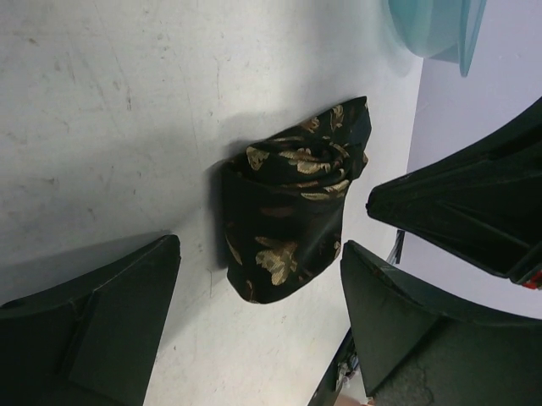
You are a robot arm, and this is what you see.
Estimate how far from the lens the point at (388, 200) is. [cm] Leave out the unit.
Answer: 18.4
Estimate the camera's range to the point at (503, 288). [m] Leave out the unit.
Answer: 0.704
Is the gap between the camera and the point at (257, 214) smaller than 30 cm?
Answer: Yes
